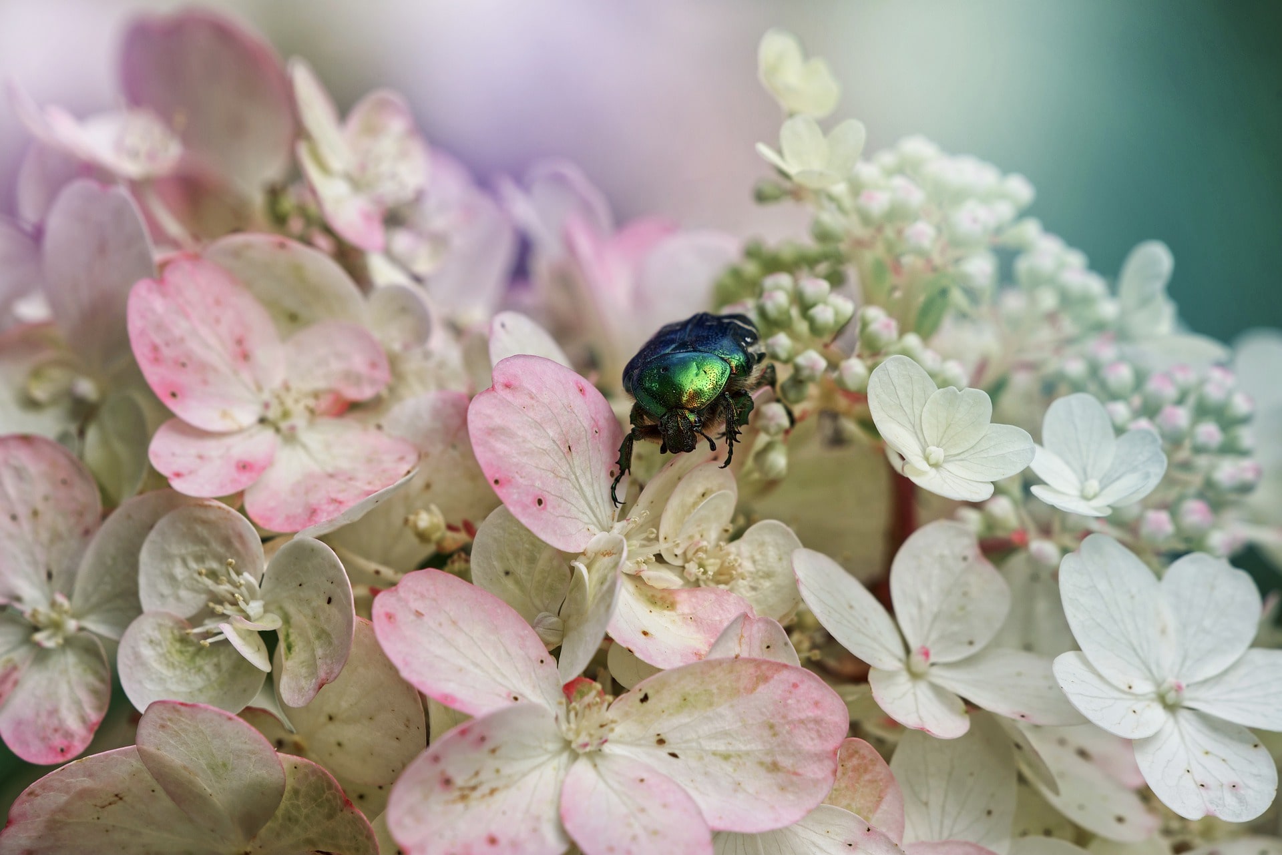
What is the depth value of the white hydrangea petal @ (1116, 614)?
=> The camera is 9.8 cm from the white hydrangea petal @ (1116, 614).
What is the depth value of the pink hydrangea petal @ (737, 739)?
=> The camera is 8.7 cm from the pink hydrangea petal @ (737, 739).
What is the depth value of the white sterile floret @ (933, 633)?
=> The camera is 10.2 cm from the white sterile floret @ (933, 633).
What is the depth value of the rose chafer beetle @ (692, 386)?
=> The camera is 9.7 cm from the rose chafer beetle @ (692, 386).
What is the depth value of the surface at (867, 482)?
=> The camera is 12.3 cm from the surface at (867, 482).
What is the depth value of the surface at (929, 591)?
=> The camera is 10.2 cm from the surface at (929, 591).
